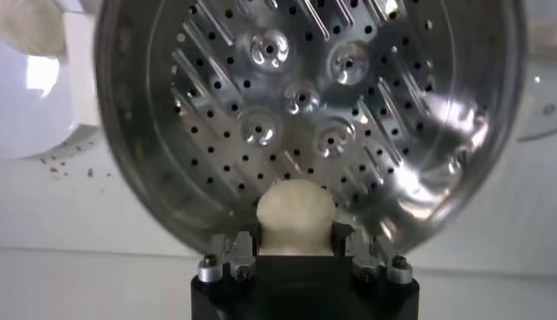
The estimated depth of the point at (292,55) from the camera is 10.0 in.
Comparing how far the steamer at (305,113) and the point at (62,26) are from the camera, the nearer is the steamer at (305,113).
distance from the point at (52,116) to the point at (44,98) is roughly 1.0 in
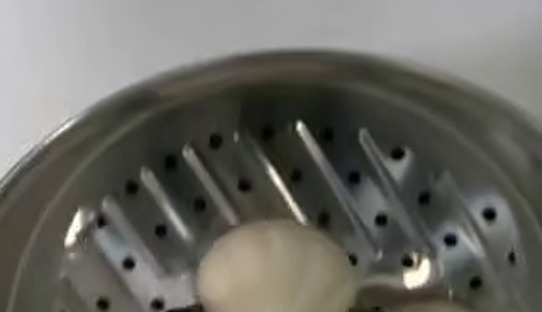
The estimated depth of the point at (442,116) from the camera is 9.9 in.
Comparing how far the perforated floor at (122,263) and the point at (215,46) are from the camera, the nearer is the perforated floor at (122,263).
distance from the perforated floor at (122,263) to the point at (442,116) is roughly 6.6 in
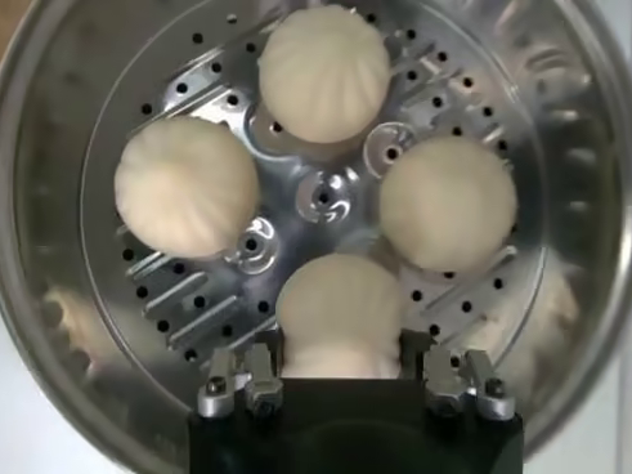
The estimated depth of the point at (506,424) from the camera is 5.5 in.
Comparing how far the point at (498,307) and the bun at (340,309) are from the camera, the nearer is the bun at (340,309).
distance from the point at (501,236) to the bun at (340,309) is roughly 3.7 in
